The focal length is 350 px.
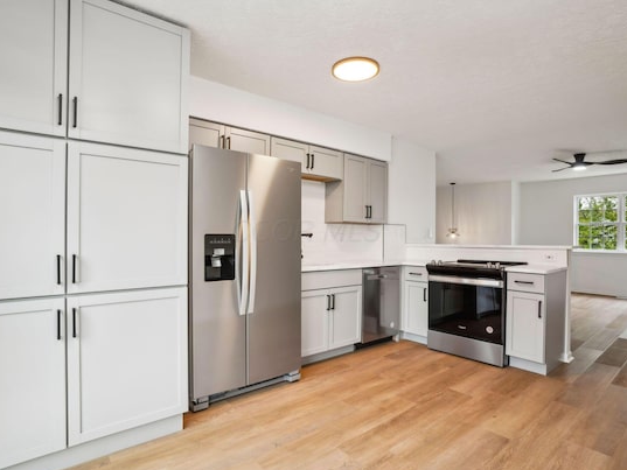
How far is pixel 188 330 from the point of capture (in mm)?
2389

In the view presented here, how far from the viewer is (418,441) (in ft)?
7.11

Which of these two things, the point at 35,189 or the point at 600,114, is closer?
the point at 35,189

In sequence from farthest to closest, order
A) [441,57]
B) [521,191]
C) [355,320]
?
[521,191], [355,320], [441,57]

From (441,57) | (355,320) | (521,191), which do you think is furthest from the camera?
(521,191)

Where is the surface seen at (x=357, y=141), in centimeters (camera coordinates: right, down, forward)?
(52, -110, 413)

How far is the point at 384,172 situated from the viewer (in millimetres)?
4515

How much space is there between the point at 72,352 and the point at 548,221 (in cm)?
915

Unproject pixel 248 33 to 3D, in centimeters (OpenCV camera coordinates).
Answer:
(-43, -132, 226)

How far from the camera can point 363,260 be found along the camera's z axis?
4.45 metres

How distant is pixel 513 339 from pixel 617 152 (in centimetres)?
411

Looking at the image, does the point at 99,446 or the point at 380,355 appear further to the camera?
the point at 380,355

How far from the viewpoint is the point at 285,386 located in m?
2.91

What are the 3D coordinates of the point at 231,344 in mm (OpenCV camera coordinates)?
(-594, 793, 2545)

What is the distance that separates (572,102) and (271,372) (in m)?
3.72

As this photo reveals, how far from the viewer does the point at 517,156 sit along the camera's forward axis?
5.85 meters

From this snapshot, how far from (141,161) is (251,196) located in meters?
0.79

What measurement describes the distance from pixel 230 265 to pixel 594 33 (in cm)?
282

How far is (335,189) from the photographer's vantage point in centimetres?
405

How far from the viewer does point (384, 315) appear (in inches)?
159

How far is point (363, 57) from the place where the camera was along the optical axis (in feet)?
8.32

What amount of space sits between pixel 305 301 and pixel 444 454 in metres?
1.63
